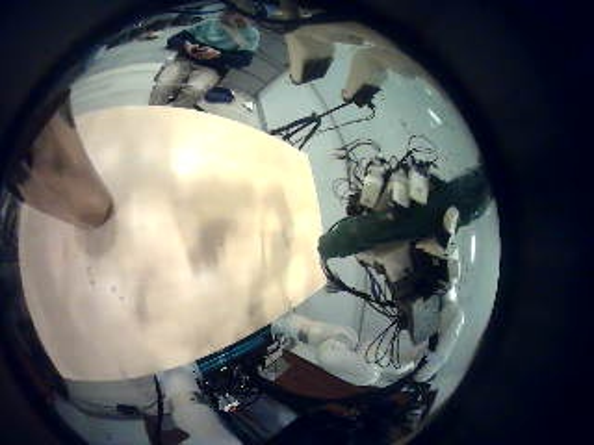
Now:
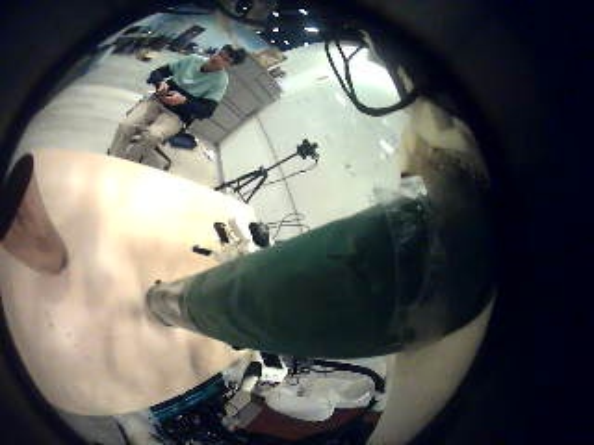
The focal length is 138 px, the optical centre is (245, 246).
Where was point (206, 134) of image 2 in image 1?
[243, 86]
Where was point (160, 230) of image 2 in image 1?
[218, 172]
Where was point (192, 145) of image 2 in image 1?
[228, 99]
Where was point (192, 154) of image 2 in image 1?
[230, 107]
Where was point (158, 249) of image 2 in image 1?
[217, 191]
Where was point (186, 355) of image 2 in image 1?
[243, 302]
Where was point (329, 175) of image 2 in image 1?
[387, 129]
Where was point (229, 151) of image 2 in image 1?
[270, 101]
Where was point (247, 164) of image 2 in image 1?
[293, 113]
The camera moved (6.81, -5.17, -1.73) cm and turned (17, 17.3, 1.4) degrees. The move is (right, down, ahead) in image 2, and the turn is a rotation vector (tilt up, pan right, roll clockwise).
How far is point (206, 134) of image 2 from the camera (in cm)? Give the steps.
In image 1: (243, 86)
Lens distortion: too large to triangulate
Estimated depth ≈ 176.3 cm
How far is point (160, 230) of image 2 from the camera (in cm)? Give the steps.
In image 1: (218, 172)
Lens distortion: too large to triangulate
Estimated depth ≈ 39.2 cm
